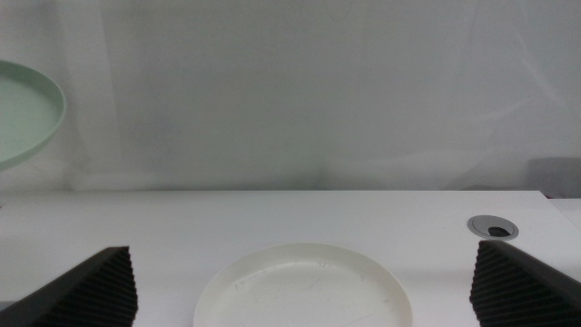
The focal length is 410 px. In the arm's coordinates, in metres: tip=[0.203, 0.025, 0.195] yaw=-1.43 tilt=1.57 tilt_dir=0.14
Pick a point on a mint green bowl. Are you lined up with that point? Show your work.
Mint green bowl: pixel (33, 103)
Spot straight below the gripper: below the image
Offset right in the image ≈ -0.282 m
Offset up in the image ≈ 0.334 m
Image right, in the arm's axes = (cos(yaw), sin(yaw)) = (cos(-1.43), sin(-1.43)) = (0.140, -0.990)
Image up, in the arm's axes = (-sin(yaw), cos(yaw)) = (0.990, 0.140)
Move = offset right × image right + offset up × image up = -0.282 × (0.140, -0.990) + 0.334 × (0.990, 0.140) = (0.291, 0.326) m
New position = tip + move = (0.203, 0.025) + (0.291, 0.326) = (0.494, 0.351) m
Distance to move = √(0.291² + 0.326²) = 0.437 m
Lined up (within 0.02 m)? 0.437 ≥ 0.02, so no
